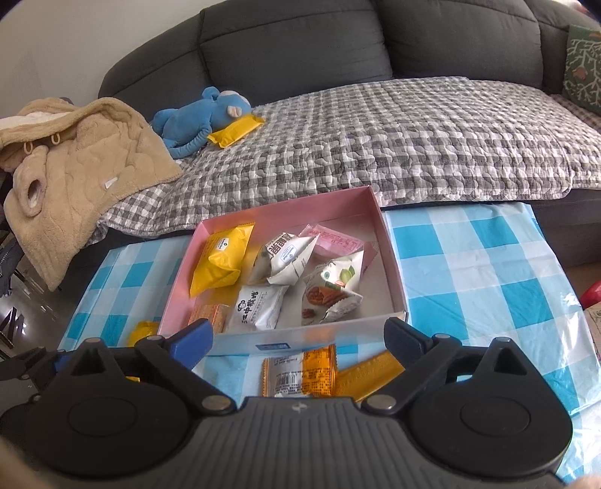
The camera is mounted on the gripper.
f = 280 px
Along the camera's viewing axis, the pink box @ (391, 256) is 10.4 inches out.
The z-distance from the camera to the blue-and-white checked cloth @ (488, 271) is 10.4 inches.
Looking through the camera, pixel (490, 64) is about 21.3 inches away.
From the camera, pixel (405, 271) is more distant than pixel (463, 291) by 1.6 inches.
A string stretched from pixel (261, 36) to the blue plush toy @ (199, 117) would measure 13.5 inches.
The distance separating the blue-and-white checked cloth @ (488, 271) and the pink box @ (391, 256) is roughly 5.0 inches.
